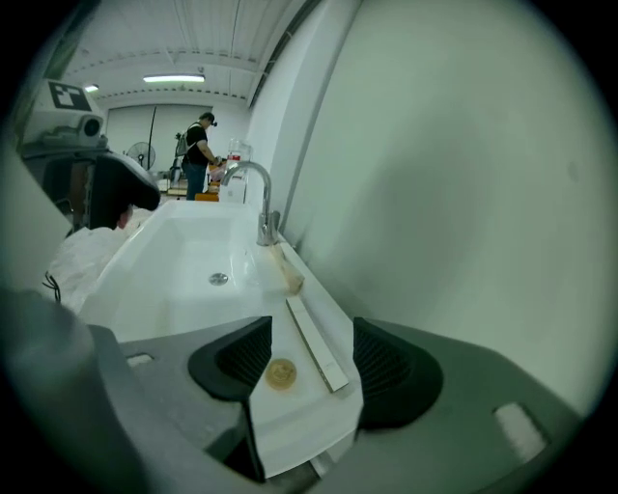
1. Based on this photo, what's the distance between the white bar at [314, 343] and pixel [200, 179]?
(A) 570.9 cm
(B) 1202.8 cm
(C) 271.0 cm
(C) 271.0 cm
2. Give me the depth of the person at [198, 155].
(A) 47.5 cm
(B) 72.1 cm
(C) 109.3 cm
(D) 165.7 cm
(D) 165.7 cm
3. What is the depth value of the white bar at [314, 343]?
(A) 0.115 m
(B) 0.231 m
(B) 0.231 m
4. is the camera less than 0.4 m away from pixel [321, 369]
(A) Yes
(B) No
(A) Yes
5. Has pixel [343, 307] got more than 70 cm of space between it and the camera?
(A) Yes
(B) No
(B) No
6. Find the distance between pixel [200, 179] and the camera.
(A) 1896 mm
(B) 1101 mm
(A) 1896 mm
